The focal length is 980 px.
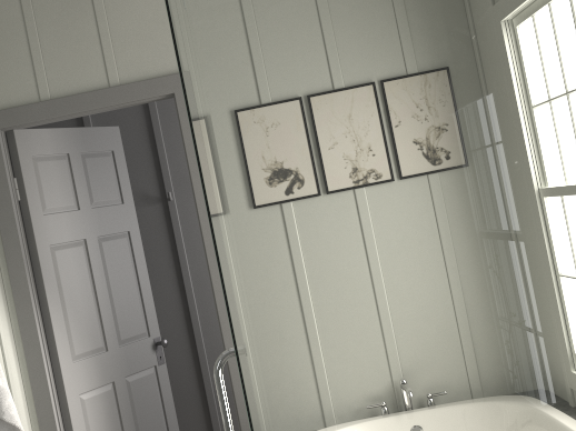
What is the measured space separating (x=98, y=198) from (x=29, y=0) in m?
1.06

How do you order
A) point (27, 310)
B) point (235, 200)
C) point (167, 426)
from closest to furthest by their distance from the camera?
point (235, 200), point (27, 310), point (167, 426)

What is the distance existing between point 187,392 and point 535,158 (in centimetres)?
443

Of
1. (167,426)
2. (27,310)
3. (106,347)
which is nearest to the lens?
(27,310)

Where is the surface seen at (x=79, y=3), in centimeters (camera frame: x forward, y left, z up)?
(450, 97, 98)

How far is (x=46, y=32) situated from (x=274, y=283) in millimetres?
3205

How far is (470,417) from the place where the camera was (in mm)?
1653

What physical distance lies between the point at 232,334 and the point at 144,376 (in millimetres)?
3544

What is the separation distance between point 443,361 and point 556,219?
0.98 ft

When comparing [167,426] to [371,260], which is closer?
[371,260]

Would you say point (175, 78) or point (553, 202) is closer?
point (553, 202)

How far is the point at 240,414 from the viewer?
4.49 metres

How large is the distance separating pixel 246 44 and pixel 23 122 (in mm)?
3053

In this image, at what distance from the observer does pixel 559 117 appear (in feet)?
5.44

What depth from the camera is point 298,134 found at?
5.40ft

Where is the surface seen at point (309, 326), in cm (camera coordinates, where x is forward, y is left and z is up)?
(165, -4, -18)

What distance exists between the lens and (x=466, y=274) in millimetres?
1653

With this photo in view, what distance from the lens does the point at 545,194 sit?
1.66 metres

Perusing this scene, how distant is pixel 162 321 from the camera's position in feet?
19.1

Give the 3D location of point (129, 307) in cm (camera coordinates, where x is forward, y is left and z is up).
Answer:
(506, 82, -48)

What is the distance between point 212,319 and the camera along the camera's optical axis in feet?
19.1

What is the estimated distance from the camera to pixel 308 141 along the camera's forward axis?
1.65 m
